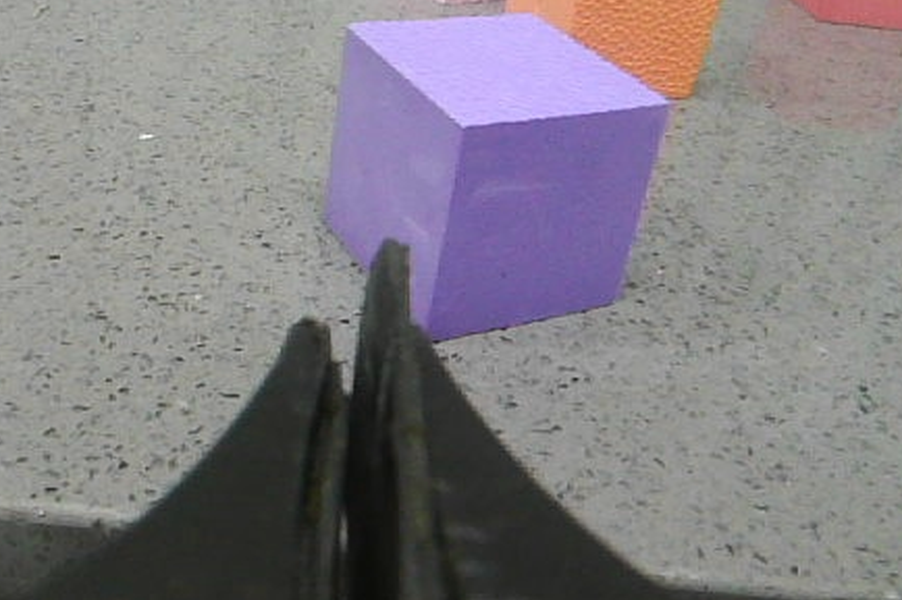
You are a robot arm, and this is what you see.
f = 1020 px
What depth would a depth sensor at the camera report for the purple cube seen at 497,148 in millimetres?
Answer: 225
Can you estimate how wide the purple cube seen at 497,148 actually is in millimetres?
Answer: 82
